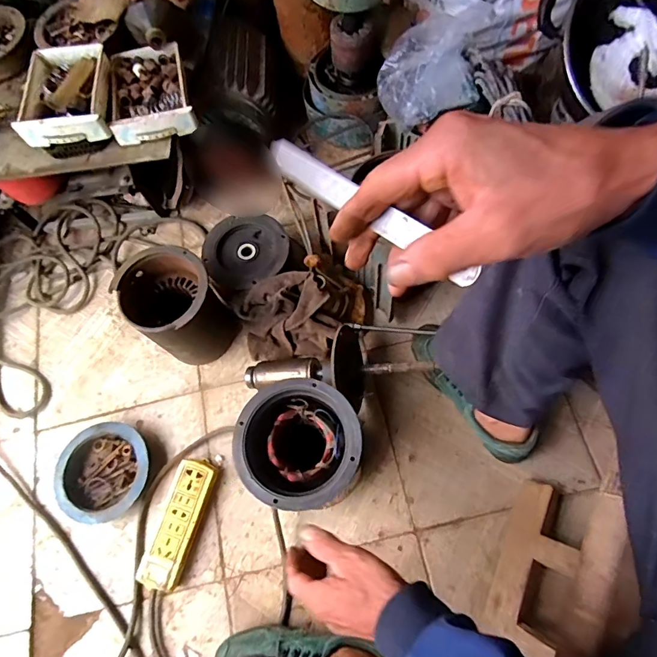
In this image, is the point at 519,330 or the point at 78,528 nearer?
the point at 519,330

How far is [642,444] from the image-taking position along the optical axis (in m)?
0.360

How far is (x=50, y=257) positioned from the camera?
905 mm

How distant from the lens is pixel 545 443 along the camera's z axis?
0.717m

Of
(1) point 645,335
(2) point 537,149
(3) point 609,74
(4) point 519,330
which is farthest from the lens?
(3) point 609,74

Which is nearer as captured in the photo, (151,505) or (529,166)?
(529,166)

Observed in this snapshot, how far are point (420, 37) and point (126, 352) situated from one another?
0.763 m

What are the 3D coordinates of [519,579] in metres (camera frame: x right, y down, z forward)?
(0.267, 0.351, 0.618)

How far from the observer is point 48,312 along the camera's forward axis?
2.872 ft

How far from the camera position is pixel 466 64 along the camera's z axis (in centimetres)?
74.9

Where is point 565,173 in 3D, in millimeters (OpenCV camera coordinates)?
(105, -69, 194)

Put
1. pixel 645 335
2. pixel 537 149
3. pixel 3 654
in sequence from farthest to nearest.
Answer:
pixel 3 654, pixel 645 335, pixel 537 149

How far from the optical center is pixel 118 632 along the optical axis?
66.9 centimetres

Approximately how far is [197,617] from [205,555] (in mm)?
83

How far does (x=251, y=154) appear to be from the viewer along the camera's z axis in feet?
2.903

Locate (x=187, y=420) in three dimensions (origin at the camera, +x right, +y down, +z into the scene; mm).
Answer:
(-245, 160, 772)

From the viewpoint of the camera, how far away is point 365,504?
0.710 metres

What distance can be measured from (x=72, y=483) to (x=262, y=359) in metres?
0.372

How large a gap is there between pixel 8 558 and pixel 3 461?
159 mm

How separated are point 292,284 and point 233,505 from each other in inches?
14.70

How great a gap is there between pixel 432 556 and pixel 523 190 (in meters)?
0.632

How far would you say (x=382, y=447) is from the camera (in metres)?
0.736

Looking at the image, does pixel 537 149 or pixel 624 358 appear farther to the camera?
pixel 624 358
